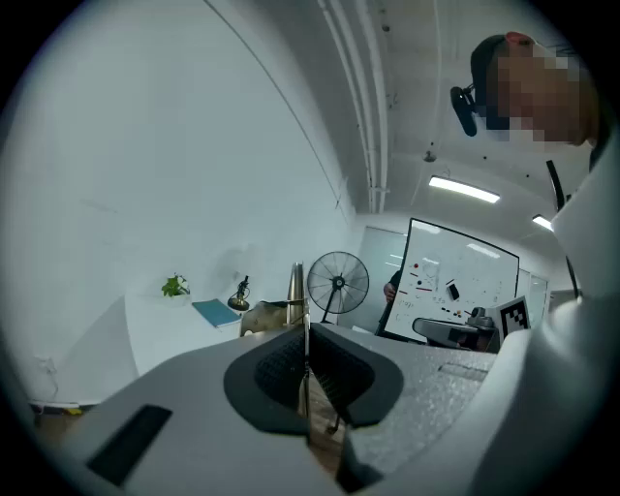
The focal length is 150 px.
<question>Between the point at (185,304) and the point at (407,247), what's closest to the camera?</question>
<answer>The point at (185,304).</answer>
<question>What distance separates the point at (254,242) from the camera in centimetres?</question>
<answer>About 96.6 cm.</answer>
<question>Camera-to-point at (345,206) range in centimetres?</question>
<answer>About 252.4 cm.</answer>
<question>Say the depth of the point at (228,175). Answer in centimetres.</question>
<answer>About 68.9 cm.</answer>
<question>Which is the far one, the point at (233,329) or the point at (293,158)?</question>
<answer>The point at (293,158).</answer>
<question>Length of the straight line joining the point at (254,242) and the point at (233,329) in centimetres?</question>
<answer>About 57.7 cm.</answer>
<question>How far apart, point to point, are the point at (345,206) and the point at (293,158) in centimetres?</question>
<answer>About 161.9 cm.</answer>
